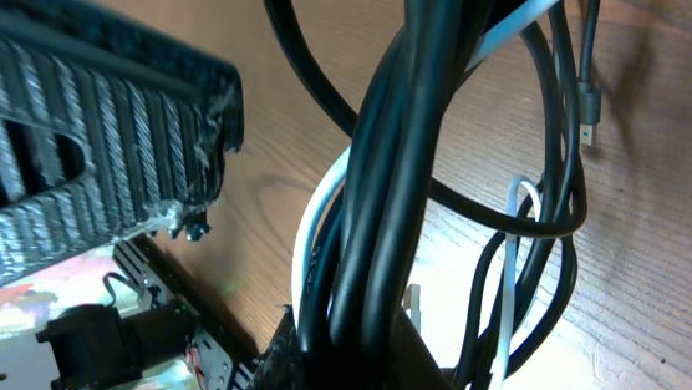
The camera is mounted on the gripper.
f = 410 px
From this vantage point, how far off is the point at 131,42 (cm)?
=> 5.9
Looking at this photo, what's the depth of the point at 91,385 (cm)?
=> 37.3
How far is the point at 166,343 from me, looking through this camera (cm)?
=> 44.1
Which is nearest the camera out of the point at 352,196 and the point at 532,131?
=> point at 352,196
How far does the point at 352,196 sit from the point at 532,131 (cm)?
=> 22.2
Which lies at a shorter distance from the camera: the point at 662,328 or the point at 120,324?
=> point at 662,328
